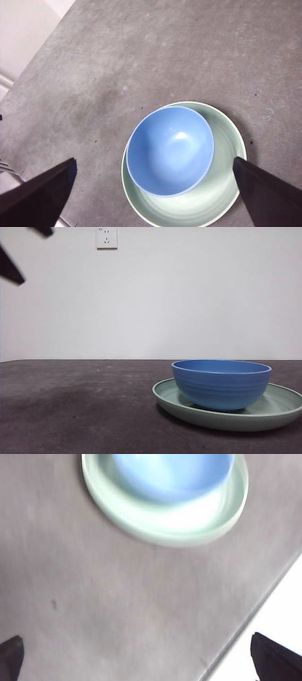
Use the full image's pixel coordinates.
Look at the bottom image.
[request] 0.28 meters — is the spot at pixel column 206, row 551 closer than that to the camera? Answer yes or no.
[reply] no
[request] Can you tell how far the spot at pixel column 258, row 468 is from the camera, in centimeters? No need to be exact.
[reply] 43 centimeters
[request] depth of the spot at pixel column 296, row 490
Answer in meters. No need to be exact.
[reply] 0.43 meters
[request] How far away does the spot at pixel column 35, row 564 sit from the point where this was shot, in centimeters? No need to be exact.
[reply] 30 centimeters
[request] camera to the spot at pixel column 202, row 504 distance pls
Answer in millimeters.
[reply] 377 millimeters
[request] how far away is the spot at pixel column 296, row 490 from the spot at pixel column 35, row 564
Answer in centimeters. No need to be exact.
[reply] 35 centimeters
